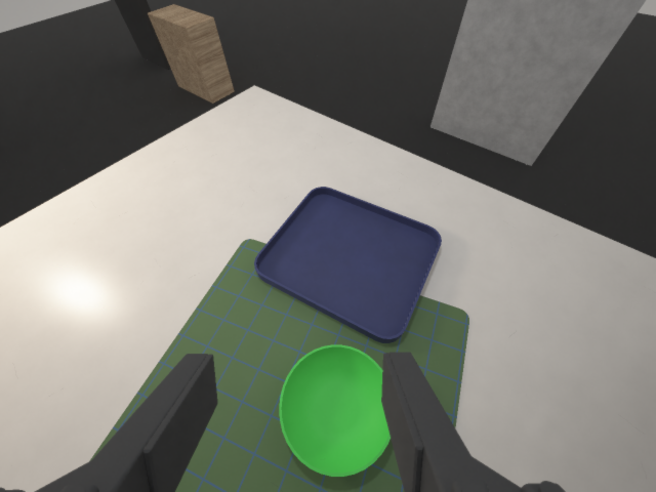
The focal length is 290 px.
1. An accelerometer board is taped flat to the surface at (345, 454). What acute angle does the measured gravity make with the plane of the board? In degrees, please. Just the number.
49
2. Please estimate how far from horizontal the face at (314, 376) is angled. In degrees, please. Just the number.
35
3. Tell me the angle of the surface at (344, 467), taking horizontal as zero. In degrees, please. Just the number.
61
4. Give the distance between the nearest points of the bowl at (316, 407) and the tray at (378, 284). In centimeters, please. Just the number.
3.8
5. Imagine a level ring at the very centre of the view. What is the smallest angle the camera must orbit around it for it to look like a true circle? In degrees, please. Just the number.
35
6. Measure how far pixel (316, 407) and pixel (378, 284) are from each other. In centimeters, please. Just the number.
21.1
